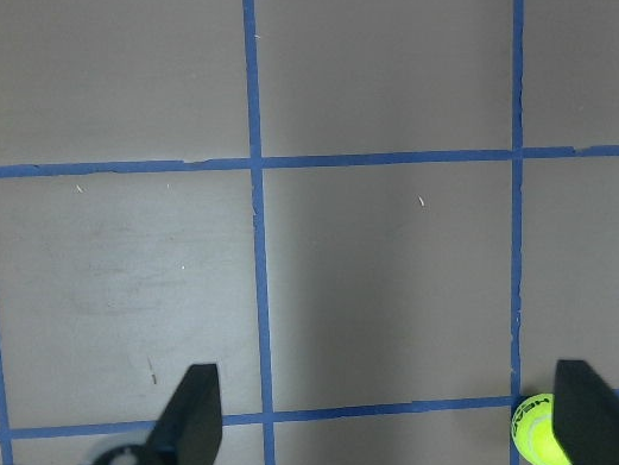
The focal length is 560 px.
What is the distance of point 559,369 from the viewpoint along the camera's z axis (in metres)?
0.137

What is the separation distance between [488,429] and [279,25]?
423 mm

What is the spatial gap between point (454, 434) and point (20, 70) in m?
0.507

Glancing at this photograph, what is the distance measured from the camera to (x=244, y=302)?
51.0 centimetres

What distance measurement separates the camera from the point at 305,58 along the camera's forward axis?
0.486 m

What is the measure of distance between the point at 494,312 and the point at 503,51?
23.9cm

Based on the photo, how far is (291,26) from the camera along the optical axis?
0.483m

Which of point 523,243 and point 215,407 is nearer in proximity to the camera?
point 215,407

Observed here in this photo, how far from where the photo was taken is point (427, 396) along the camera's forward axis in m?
0.524

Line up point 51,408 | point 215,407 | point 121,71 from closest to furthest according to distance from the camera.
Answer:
point 215,407
point 121,71
point 51,408

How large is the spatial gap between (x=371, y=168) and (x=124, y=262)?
0.235 meters

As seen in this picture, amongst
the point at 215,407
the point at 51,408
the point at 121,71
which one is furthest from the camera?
the point at 51,408

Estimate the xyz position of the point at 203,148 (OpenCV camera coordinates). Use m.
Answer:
(-0.092, -0.074, 0.494)

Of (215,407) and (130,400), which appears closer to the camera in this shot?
(215,407)

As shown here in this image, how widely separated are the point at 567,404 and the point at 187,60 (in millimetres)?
435

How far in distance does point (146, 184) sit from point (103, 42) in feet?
0.405

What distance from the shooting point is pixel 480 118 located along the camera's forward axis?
495 millimetres

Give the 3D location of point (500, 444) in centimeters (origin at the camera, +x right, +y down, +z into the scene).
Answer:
(18.7, 20.7, 53.0)

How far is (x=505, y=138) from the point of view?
0.498 meters

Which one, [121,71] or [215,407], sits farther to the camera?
[121,71]

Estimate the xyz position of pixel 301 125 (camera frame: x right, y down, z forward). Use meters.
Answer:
(-0.007, -0.094, 0.493)

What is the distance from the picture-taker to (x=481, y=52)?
0.489 metres

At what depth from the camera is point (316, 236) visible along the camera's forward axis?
0.504m
